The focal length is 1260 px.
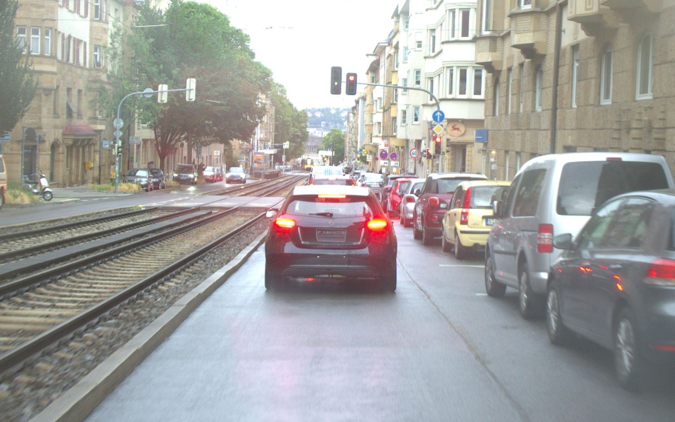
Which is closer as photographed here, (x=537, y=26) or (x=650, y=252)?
(x=650, y=252)

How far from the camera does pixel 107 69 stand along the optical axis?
245 ft

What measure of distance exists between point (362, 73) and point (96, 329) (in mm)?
46250

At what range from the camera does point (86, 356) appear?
35.9 ft

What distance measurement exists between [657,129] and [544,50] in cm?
1593

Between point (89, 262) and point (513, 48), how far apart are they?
32.9 m

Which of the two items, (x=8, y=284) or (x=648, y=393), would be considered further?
(x=8, y=284)

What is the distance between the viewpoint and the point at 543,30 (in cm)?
3983

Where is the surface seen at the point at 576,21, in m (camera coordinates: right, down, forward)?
(7.02, -5.52, 36.78)

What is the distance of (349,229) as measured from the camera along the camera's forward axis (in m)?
16.0

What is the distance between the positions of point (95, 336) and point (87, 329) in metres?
0.26

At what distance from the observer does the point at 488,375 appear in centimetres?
997

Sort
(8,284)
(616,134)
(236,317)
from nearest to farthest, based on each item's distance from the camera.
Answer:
1. (236,317)
2. (8,284)
3. (616,134)

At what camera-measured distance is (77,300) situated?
1564 centimetres

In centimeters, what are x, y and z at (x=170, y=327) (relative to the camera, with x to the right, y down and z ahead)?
(-158, 110, 1190)

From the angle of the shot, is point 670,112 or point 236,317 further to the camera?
point 670,112

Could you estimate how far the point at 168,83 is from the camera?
7684 centimetres

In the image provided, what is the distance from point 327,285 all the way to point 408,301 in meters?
1.06

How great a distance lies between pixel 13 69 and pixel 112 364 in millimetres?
39395

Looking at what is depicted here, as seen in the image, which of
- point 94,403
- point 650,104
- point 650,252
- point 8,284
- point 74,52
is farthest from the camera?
point 74,52

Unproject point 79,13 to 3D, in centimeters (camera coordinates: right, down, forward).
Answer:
(-1581, -1203, 7687)

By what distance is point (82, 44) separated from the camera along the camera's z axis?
78301 millimetres

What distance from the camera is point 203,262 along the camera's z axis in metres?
21.7
